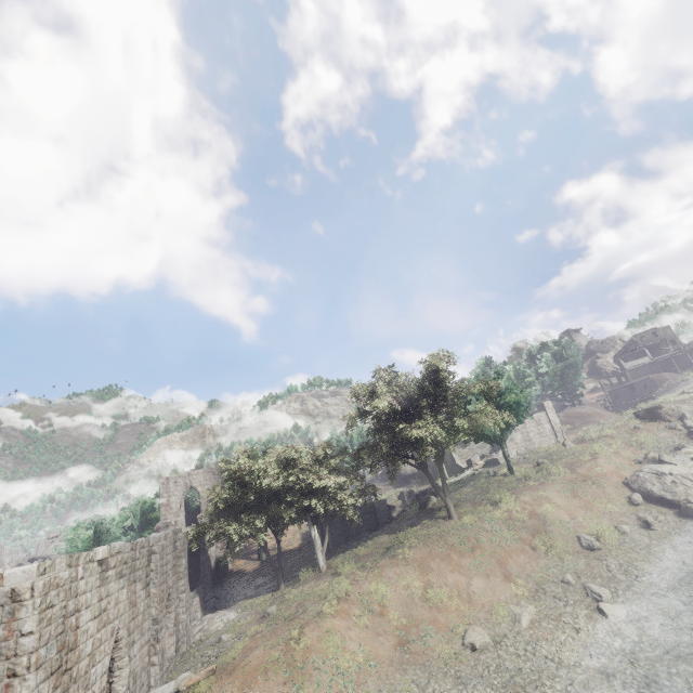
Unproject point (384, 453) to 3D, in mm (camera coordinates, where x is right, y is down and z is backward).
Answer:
(2914, 8085, -26266)

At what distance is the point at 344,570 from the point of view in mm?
22141

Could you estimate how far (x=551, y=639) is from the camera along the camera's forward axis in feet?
48.9

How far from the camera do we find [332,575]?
71.6 ft

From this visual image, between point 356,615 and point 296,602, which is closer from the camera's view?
point 356,615

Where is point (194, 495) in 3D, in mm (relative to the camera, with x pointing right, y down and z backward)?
(-23778, 23270, -54156)

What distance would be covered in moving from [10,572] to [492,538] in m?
22.3

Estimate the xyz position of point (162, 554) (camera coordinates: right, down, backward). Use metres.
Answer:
(-9.26, 10.52, -17.48)

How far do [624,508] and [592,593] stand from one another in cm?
1010

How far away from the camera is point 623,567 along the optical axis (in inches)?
731

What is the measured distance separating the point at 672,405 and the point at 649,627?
25850 mm

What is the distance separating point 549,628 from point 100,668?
17625 millimetres

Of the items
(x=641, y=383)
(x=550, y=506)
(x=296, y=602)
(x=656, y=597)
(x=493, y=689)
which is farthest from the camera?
(x=641, y=383)

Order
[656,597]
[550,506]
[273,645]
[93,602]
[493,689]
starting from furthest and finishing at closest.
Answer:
1. [550,506]
2. [656,597]
3. [273,645]
4. [493,689]
5. [93,602]

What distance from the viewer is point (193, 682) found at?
1392cm

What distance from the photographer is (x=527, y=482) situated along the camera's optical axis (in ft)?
89.2

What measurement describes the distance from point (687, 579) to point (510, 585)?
329 inches

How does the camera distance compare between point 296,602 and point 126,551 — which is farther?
point 296,602

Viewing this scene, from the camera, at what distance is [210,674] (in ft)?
46.3

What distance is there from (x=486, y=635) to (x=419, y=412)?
1249 centimetres

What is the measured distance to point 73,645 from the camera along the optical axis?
9.77m

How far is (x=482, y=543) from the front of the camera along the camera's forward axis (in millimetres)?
21094
